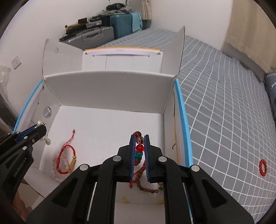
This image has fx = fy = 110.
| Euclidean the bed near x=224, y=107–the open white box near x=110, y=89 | 409 millimeters |
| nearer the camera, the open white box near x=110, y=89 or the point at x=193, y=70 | the open white box near x=110, y=89 |
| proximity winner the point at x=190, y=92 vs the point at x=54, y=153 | the point at x=54, y=153 |
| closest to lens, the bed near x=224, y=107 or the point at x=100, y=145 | the point at x=100, y=145 |
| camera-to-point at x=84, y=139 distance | 225 millimeters |
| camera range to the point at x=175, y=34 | 816 millimeters |
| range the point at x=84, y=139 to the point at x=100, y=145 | 46 millimeters |
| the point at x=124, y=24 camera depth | 726 millimeters |
